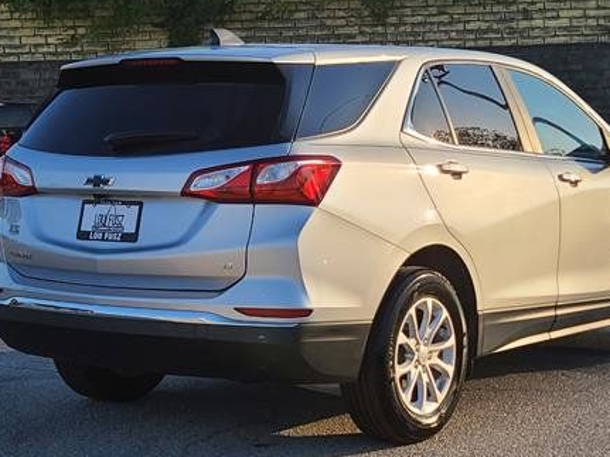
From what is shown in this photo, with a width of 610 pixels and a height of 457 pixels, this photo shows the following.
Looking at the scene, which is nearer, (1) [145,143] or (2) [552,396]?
(1) [145,143]

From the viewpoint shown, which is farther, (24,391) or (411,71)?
(24,391)

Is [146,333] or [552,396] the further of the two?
[552,396]

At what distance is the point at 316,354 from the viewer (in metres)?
4.47

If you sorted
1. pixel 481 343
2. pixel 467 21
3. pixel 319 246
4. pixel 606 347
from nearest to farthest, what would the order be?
pixel 319 246 < pixel 481 343 < pixel 606 347 < pixel 467 21

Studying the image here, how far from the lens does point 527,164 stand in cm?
564

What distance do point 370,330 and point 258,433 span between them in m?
0.91

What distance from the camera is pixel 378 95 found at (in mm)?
4949

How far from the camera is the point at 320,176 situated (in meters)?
4.47

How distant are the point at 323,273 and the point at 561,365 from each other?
265 centimetres

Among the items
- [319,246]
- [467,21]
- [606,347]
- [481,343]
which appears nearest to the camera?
[319,246]

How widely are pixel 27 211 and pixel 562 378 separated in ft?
10.1

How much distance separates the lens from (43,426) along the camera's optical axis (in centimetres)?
546

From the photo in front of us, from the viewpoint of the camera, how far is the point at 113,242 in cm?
469

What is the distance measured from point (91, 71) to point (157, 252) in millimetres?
1075

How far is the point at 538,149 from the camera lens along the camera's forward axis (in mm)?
5843

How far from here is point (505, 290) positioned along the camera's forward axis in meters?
5.40

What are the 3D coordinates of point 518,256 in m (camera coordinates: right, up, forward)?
(1.04, -0.14, 5.46)

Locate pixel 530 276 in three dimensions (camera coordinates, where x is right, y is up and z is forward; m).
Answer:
(1.11, -0.24, 5.55)

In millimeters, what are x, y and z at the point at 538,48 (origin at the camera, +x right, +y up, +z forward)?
(5726, 4407, 27565)

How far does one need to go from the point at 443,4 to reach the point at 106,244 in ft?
79.3

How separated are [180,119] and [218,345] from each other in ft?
3.24

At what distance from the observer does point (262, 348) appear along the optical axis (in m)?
4.42
